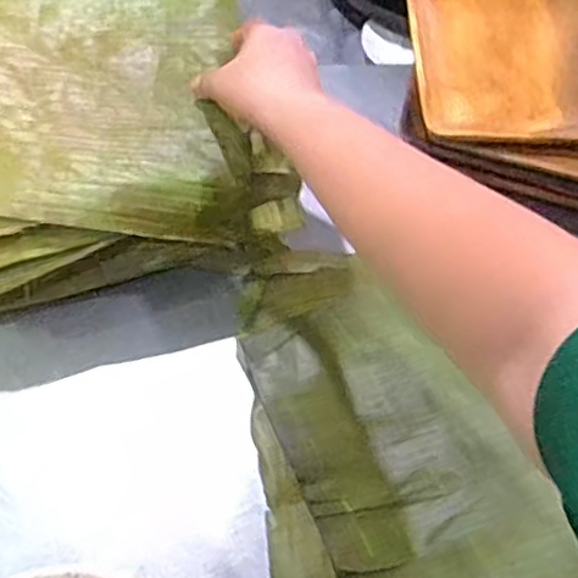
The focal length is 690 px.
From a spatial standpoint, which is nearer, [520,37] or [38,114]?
[38,114]

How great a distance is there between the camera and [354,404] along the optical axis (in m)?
0.543

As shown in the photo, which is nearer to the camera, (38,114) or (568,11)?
(38,114)

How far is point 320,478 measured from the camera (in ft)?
1.670

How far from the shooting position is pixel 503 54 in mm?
698

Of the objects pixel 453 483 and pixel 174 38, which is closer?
pixel 453 483

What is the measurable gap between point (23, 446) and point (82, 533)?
86mm

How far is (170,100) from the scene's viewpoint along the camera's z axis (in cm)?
56.4

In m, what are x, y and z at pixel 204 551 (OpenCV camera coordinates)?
(-0.063, 0.194, 0.508)

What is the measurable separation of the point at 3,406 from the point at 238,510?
0.698 feet

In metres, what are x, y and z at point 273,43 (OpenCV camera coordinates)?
(-0.011, -0.175, 0.491)

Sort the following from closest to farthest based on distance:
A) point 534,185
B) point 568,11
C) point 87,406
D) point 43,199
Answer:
point 43,199 → point 87,406 → point 534,185 → point 568,11

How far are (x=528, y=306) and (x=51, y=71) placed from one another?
0.442 m

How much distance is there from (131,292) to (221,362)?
0.103 meters

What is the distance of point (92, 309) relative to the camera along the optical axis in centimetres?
60.2

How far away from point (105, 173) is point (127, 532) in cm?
27.0

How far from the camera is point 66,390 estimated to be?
57.8 centimetres

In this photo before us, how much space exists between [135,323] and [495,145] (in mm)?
369

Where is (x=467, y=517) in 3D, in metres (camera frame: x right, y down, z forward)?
(0.133, 0.170, 0.511)

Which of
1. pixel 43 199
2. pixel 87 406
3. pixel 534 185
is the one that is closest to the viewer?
pixel 43 199

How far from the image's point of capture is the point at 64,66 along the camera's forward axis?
58.1 cm

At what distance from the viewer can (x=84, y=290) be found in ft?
1.973

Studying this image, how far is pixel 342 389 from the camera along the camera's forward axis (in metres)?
0.549
